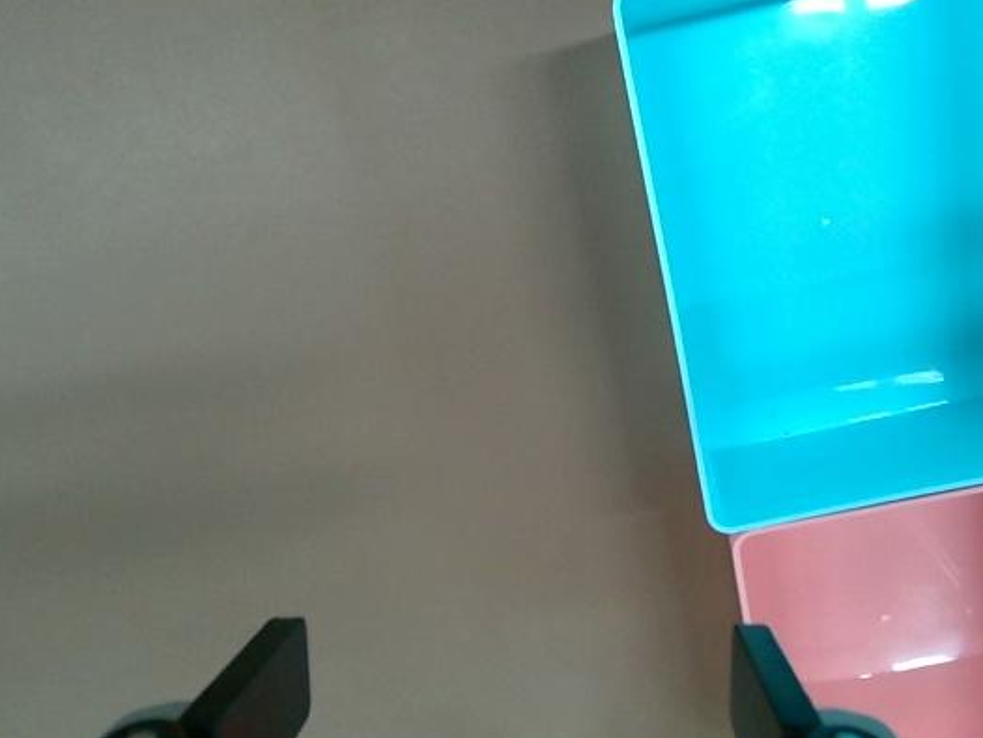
Tell me whether the hand should shift up or down, as the wrist camera sees it, to point at the blue bin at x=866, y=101.
(A) down
(B) up
Answer: B
What lateral correction lines the TCP up with the blue bin?
(A) right 8.1 inches
(B) left 8.1 inches
Answer: A
After a 30 inches push forward along its pointing axis, is the end effector still shy of the blue bin?
(A) Yes
(B) No
Answer: B
